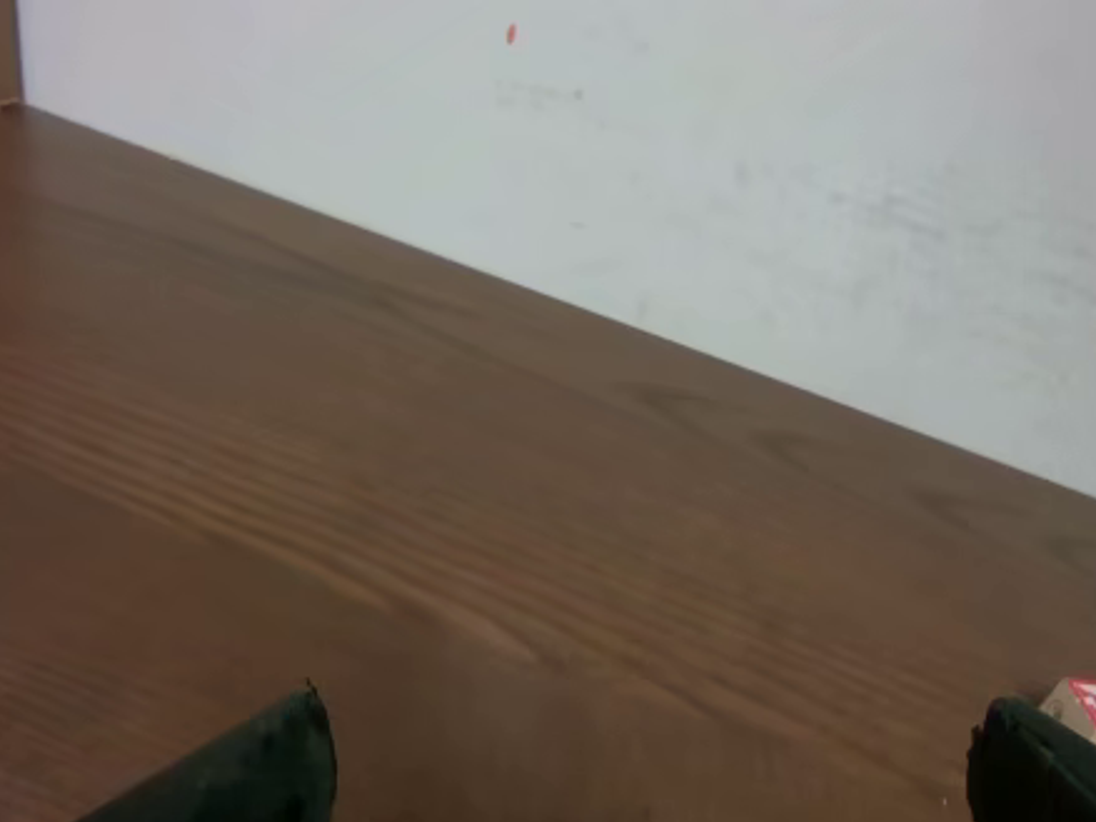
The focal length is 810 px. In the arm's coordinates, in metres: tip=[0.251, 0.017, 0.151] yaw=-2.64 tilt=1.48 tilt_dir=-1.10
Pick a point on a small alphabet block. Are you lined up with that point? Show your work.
Small alphabet block: at (1084, 703)
Going straight down, the gripper lands: below the image
Error right in the image ≈ 0.245 m
Error up in the image ≈ 0.182 m
Image right, in the arm's axes = (cos(yaw), sin(yaw)) = (cos(-2.64), sin(-2.64)) = (-0.877, -0.481)
Image up, in the arm's axes = (-sin(yaw), cos(yaw)) = (0.481, -0.877)
Move = error right · image right + error up · image up = 0.245 · (-0.877, -0.481) + 0.182 · (0.481, -0.877) = (-0.127, -0.277) m
Target = tip + move = (0.251, 0.017) + (-0.127, -0.277) = (0.124, -0.260) m
Length of the move = √((-0.127)² + (-0.277)²) = 0.305 m
Lined up (within 0.02 m)? 0.305 ≥ 0.02, so no
